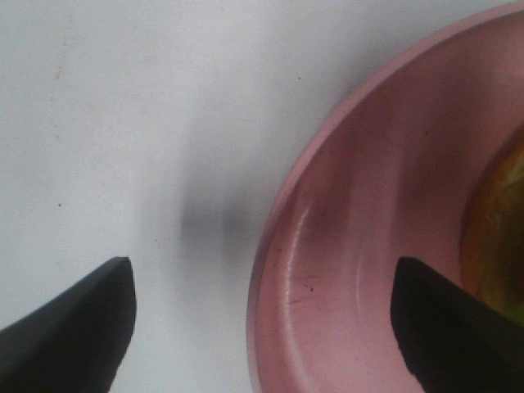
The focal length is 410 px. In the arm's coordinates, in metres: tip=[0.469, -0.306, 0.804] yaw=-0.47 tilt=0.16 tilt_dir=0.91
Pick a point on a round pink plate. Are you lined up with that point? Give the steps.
Round pink plate: pixel (368, 246)
Going straight down, the gripper lands at: (256, 239)
Error right in the image: about 0.042 m
Error up in the image: about -0.002 m
Image right, in the arm's axes = (cos(yaw), sin(yaw)) = (cos(-0.47), sin(-0.47)) = (0.892, -0.453)
Image up, in the arm's axes = (-sin(yaw), cos(yaw)) = (0.453, 0.892)
Move = error right * image right + error up * image up = 0.042 * (0.892, -0.453) + (-0.002) * (0.453, 0.892) = (0.037, -0.021) m
Goal = tip + move = (0.469, -0.306) + (0.037, -0.021) = (0.506, -0.327) m
Distance to move = sqrt(0.037^2 + (-0.021)^2) = 0.043 m
Lined up (within 0.02 m)? 0.043 >= 0.02, so no
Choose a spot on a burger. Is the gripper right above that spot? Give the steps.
Burger: pixel (501, 230)
Going straight down, the gripper lands at: (256, 239)
Error right in the image: about 0.087 m
Error up in the image: about 0.007 m
Image right, in the arm's axes = (cos(yaw), sin(yaw)) = (cos(-0.47), sin(-0.47)) = (0.892, -0.453)
Image up, in the arm's axes = (-sin(yaw), cos(yaw)) = (0.453, 0.892)
Move = error right * image right + error up * image up = 0.087 * (0.892, -0.453) + 0.007 * (0.453, 0.892) = (0.081, -0.033) m
Goal = tip + move = (0.469, -0.306) + (0.081, -0.033) = (0.550, -0.339) m
Distance to move = sqrt(0.081^2 + (-0.033)^2) = 0.087 m
Lined up (within 0.02 m)? 0.087 >= 0.02, so no
